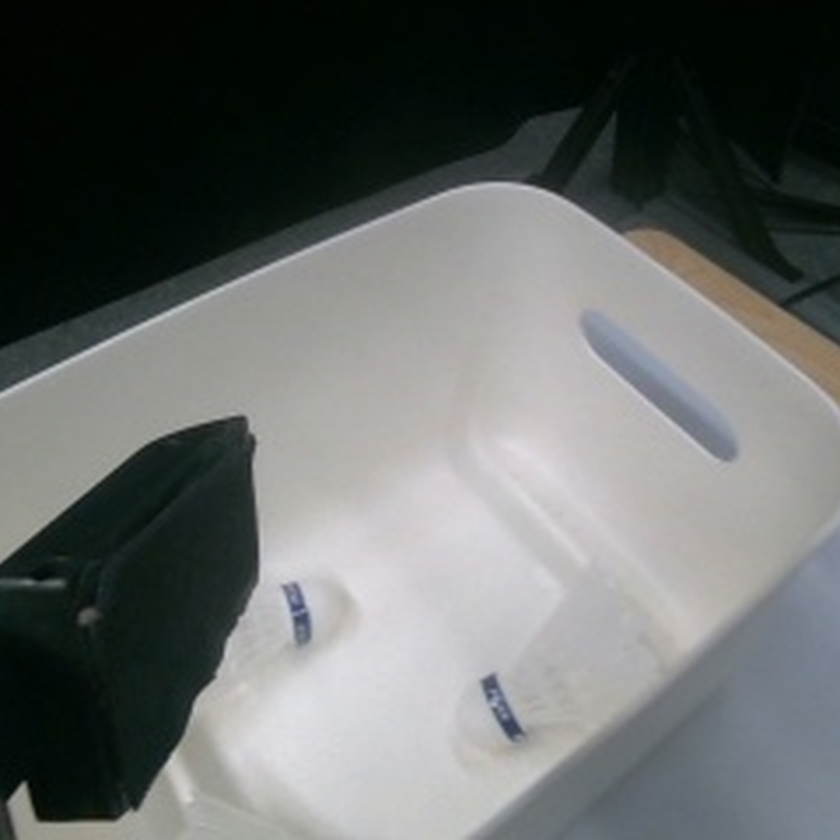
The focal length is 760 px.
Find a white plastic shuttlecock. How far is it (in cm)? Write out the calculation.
Pixel: (589, 659)
Edge pixels: (499, 748), (635, 612)
Apparent span = √((635 − 499)² + (748 − 612)²) = 192 px
True span ≈ 8.1 cm
Distance = focal length × true span ÷ apparent span = 760 × 8.1 ÷ 192 = 32.1 cm
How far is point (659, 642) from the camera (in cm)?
32.1
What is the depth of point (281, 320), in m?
0.279
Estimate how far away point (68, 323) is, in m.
1.267
